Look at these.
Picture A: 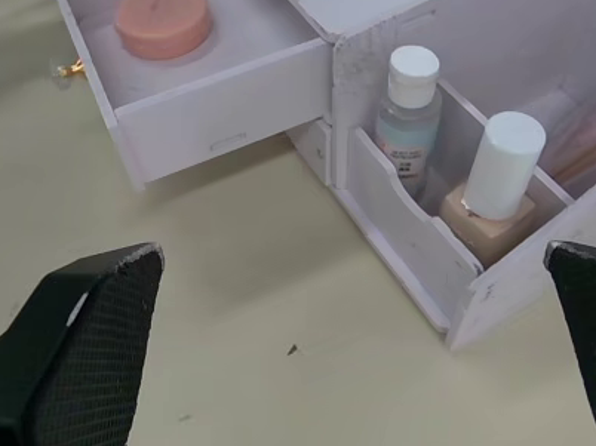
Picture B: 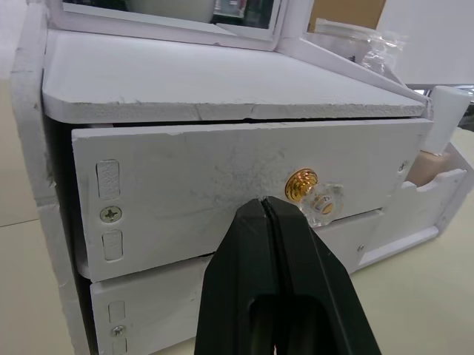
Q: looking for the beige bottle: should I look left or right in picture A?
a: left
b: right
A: b
